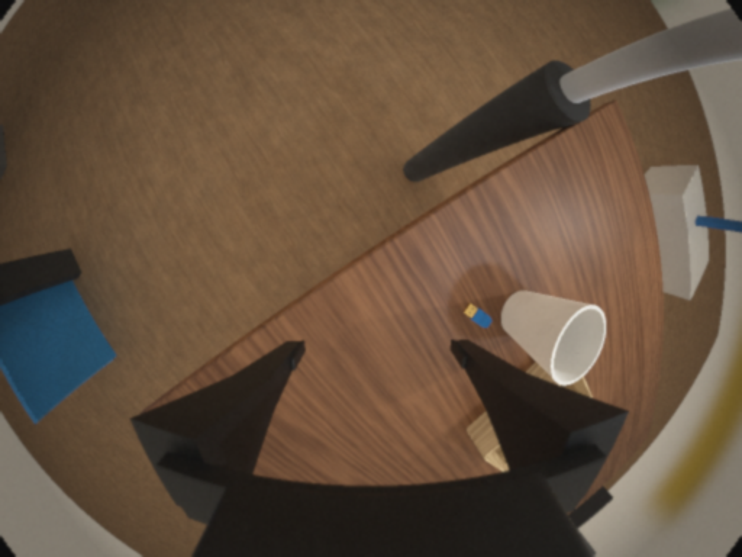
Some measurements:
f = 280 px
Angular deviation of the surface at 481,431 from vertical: 0°
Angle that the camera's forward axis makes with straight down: 14°
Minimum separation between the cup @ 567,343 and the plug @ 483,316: 1.6 cm
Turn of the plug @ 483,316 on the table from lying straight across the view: 34°
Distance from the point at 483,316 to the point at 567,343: 10.4 cm
